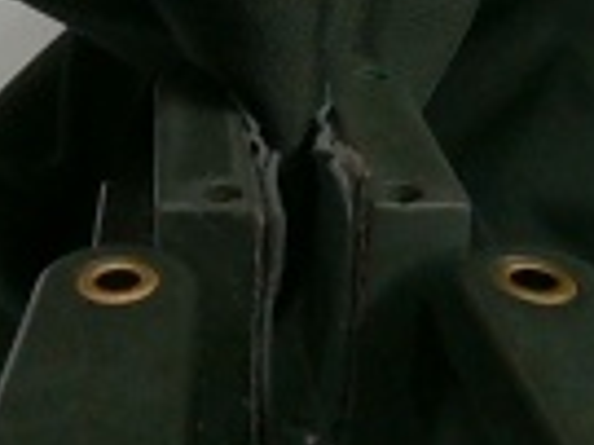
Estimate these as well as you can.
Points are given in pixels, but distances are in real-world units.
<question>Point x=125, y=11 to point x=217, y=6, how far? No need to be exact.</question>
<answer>Looks like 1 centimeter.</answer>
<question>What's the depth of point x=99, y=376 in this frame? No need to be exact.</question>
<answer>Somewhere near 6 centimeters.</answer>
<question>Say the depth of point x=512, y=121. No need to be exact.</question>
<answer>That's 23 centimeters.</answer>
